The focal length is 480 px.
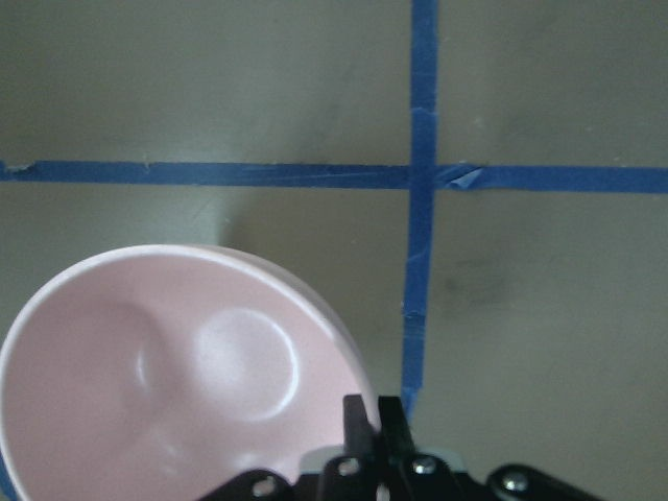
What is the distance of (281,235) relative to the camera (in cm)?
21.0

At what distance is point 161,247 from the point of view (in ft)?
0.51

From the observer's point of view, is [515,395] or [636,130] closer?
[636,130]

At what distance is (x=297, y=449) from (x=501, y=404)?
0.10 metres

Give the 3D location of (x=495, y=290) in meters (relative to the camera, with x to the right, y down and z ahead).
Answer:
(0.067, 0.016, 0.204)

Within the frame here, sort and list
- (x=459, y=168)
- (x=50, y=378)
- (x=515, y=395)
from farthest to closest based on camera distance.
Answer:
(x=515, y=395), (x=459, y=168), (x=50, y=378)

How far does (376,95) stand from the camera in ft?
0.60

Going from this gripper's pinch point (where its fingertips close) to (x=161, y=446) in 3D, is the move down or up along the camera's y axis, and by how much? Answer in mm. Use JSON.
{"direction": "down", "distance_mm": 21}

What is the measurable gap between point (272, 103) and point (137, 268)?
81mm

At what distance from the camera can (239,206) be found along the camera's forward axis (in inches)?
8.18

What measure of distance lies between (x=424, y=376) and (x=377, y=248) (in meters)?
0.07

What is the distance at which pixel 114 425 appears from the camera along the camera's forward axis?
187 mm

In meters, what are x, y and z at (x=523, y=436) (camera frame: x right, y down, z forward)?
(0.088, 0.086, 0.226)

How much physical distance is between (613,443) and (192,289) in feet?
0.65

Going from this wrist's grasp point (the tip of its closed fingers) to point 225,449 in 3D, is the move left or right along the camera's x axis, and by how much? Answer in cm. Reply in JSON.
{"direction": "left", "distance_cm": 5.8}

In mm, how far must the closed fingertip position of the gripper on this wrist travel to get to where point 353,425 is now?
25

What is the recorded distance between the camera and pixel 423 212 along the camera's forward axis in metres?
0.20

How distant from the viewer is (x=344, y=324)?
22.0 centimetres

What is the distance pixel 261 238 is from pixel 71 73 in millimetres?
103

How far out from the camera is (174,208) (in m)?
0.21

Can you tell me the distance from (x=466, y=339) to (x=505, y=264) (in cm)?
3.8

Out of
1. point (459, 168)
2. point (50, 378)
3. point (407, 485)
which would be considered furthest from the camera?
point (459, 168)

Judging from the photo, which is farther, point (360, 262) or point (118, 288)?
point (360, 262)

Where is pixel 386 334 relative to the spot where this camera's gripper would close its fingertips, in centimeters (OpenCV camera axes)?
(1.1, -2.1, 5.8)

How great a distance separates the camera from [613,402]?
0.698 ft

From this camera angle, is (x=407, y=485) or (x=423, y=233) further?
(x=423, y=233)

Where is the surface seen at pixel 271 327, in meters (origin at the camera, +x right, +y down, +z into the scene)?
(-0.026, 0.030, 0.195)
